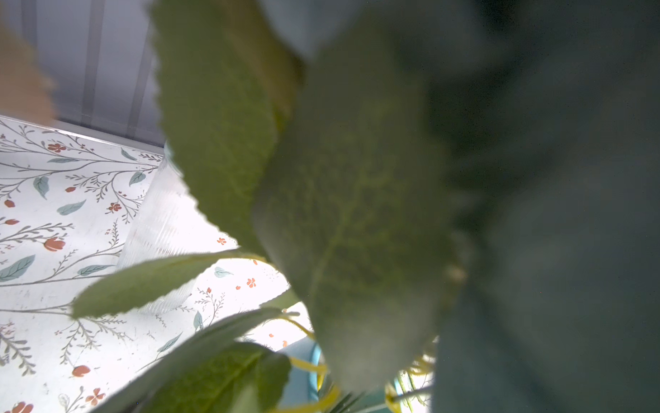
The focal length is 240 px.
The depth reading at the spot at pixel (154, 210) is 21 cm.
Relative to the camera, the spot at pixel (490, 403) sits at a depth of 5 cm.
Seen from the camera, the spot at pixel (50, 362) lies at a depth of 21 cm.
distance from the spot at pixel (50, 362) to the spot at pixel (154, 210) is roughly 16 cm
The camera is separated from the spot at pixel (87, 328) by 24 cm.
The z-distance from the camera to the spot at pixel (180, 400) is 7 cm.
